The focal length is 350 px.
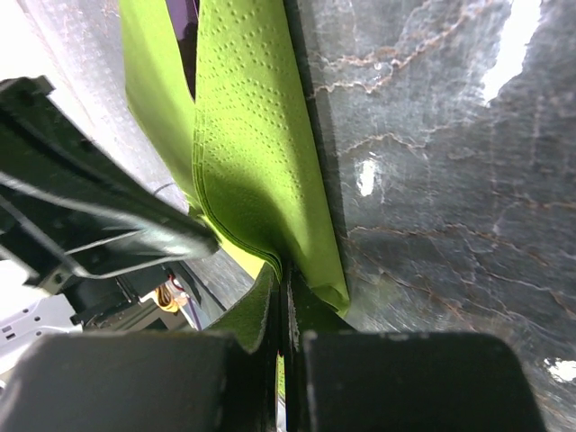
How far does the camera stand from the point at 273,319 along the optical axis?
0.287 feet

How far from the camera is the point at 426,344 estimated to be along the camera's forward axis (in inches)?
1.31

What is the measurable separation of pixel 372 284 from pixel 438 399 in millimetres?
88

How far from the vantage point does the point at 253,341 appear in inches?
2.66

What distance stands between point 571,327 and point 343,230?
2.39 inches

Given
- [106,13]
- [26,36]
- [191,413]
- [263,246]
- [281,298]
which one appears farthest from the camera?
[26,36]

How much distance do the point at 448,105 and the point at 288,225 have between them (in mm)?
63

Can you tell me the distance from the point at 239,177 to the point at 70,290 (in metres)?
0.451

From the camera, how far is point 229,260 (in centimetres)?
25.2

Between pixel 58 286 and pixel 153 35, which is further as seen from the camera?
pixel 58 286

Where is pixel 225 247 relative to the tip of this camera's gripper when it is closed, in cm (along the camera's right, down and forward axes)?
(-3.9, 0.0, 8.5)

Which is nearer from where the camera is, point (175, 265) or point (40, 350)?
point (40, 350)

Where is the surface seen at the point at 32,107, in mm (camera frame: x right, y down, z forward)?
(-121, -52, 166)

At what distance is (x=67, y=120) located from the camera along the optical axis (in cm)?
17.7

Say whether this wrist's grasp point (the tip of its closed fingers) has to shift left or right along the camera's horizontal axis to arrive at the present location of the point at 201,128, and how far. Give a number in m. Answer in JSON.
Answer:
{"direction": "left", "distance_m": 0.024}

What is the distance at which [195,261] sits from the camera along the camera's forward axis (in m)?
0.373

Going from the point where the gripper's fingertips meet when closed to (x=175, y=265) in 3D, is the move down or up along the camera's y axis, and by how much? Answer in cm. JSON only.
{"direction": "down", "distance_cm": 4.6}

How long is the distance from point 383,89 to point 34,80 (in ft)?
0.631

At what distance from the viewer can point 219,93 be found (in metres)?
0.095

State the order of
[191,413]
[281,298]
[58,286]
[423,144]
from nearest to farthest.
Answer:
[191,413]
[423,144]
[281,298]
[58,286]

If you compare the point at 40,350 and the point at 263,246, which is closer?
the point at 40,350

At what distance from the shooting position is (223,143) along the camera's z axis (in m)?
0.106

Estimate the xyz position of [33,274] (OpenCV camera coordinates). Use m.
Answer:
(-0.136, 0.031, 0.188)

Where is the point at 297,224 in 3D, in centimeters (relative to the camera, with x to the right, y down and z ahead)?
(0.3, 0.2, 11.0)

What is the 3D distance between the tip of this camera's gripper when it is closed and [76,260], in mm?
121

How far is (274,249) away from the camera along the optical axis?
5.08 inches

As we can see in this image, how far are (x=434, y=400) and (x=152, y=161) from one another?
27.5 cm
